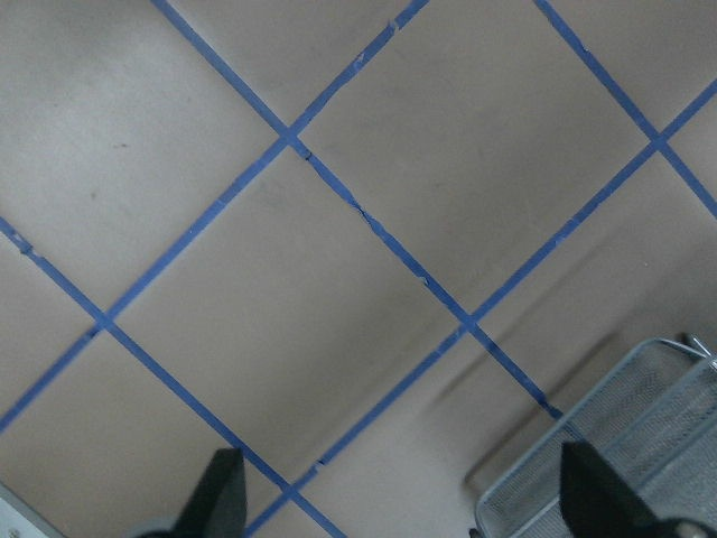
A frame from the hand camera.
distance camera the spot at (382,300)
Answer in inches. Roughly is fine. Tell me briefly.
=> The estimated depth of the spot at (382,300) from the camera is 19 inches.
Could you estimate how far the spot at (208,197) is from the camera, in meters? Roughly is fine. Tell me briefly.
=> The z-distance from the camera to the spot at (208,197) is 0.47 meters.
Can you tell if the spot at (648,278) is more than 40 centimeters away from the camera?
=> Yes.
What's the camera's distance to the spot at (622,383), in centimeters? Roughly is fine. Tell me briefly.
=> The spot at (622,383) appears at a camera distance of 49 centimeters.
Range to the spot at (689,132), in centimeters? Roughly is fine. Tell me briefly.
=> The spot at (689,132) appears at a camera distance of 47 centimeters.
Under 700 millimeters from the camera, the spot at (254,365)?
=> Yes.
